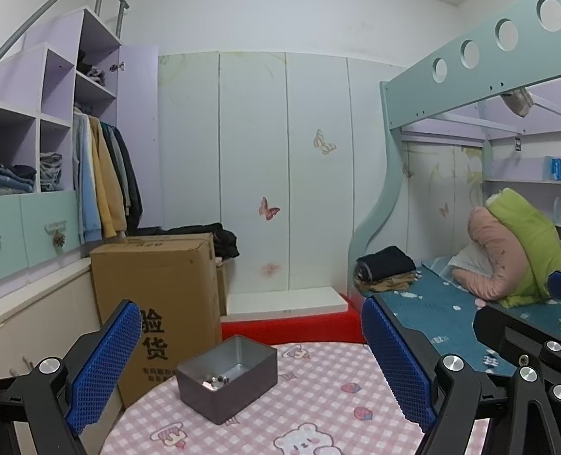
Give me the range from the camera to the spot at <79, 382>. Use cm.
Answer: It's 6.2 cm away.
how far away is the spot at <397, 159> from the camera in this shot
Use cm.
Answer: Somewhere near 177.1 cm.
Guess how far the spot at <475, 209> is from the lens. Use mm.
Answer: It's roughly 1550 mm from the lens.
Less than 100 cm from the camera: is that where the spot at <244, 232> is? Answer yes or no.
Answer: No
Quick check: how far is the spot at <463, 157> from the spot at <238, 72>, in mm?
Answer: Roughly 1659 mm in a straight line.
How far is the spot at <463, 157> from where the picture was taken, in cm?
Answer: Depth: 185.8 cm.
